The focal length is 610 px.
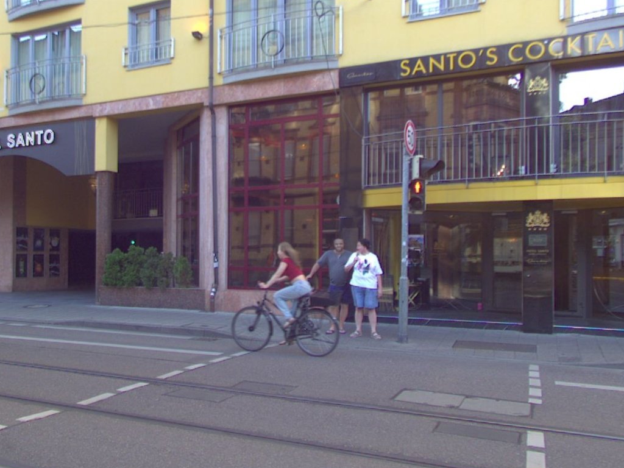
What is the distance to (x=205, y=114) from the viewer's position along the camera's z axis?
569 inches

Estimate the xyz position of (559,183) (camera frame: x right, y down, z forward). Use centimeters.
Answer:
(424, -86, 1146)

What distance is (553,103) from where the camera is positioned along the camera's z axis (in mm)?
12067

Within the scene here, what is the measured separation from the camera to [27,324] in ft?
42.4

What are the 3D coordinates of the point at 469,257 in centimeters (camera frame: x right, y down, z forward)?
(656, 99, 2735)

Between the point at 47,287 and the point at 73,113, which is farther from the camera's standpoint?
the point at 47,287

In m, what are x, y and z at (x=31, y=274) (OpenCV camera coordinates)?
(-10.26, 1.44, 20.97)

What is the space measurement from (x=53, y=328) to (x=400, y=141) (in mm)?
8306

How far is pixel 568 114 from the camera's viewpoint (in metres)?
12.4

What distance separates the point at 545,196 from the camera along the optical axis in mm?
11502

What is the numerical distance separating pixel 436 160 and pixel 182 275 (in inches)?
270

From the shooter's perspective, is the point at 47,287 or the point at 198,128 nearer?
the point at 198,128

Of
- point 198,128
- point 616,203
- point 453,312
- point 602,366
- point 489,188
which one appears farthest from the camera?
point 198,128

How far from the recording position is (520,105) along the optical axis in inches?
497

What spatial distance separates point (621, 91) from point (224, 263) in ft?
27.9

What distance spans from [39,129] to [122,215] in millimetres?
7268

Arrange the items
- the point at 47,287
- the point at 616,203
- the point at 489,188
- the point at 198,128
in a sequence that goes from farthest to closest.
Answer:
the point at 47,287 > the point at 198,128 > the point at 616,203 > the point at 489,188

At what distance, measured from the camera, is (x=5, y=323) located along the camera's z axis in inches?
511

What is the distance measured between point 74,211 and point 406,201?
51.2 ft

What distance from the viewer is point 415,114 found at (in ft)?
43.4

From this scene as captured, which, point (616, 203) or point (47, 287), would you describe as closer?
point (616, 203)

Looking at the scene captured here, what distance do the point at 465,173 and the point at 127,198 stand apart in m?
14.7

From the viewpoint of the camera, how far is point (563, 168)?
40.4ft
